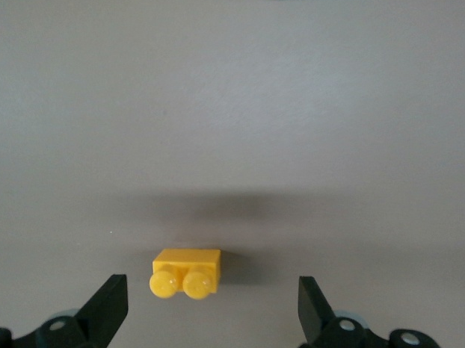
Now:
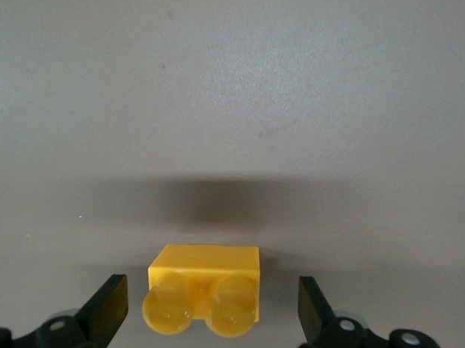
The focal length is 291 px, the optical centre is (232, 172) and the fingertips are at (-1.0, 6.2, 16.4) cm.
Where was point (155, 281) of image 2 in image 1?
[157, 269]
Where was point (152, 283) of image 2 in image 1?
[155, 270]
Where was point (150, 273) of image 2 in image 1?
[154, 264]
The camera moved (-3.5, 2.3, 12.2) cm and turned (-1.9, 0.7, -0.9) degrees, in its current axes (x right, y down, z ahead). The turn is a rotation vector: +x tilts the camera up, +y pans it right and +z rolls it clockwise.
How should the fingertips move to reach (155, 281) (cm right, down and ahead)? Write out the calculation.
Match in image 1: (157, 269)
Lens distortion: small
Corrected for the turn = (157, 269) rotated by (1.9, -0.7, 0.9) degrees = (153, 257)
Disparity in y = 257 - 281 = -24 px
Pixels from centre = 257 - 172 = 85 px
Depth = (focal length * move down - pixels from centre * move ahead) / disparity = (291 * 2.3 - 85 * 12.2) / (-24) = (669.3 - 1037) / (-24) = -367.7 / (-24) = 15.3 cm
Right of the camera = (x - centre x) * depth / focal length = (155 - 232) * 15.3 / 291 = -4.0 cm
Down from the camera = (y - centre y) * depth / focal length = (281 - 172) * 15.3 / 291 = 5.7 cm
From the fingertips = (right, down, depth) - fingertips = (-4.0, 5.7, 15.3) - (-1.0, 6.2, 16.4) = (-3.0, -0.5, -1.1) cm
Between the fingers? maybe
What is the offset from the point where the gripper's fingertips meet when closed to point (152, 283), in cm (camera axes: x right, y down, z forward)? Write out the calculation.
Match in image 1: (155, 270)
Lens distortion: small
Corrected for the turn = (155, 270) rotated by (1.9, -0.7, 0.9) degrees = (151, 258)
Disparity in y = 258 - 283 = -25 px
Pixels from centre = 258 - 172 = 86 px
Depth = (focal length * move down - pixels from centre * move ahead) / disparity = (291 * 2.3 - 86 * 12.2) / (-25) = (669.3 - 1049.2) / (-25) = -379.9 / (-25) = 15.2 cm
Right of the camera = (x - centre x) * depth / focal length = (152 - 232) * 15.2 / 291 = -4.2 cm
Down from the camera = (y - centre y) * depth / focal length = (283 - 172) * 15.2 / 291 = 5.8 cm
From the fingertips = (right, down, depth) - fingertips = (-4.2, 5.8, 15.2) - (-1.0, 6.2, 16.4) = (-3.2, -0.4, -1.2) cm
Between the fingers? maybe
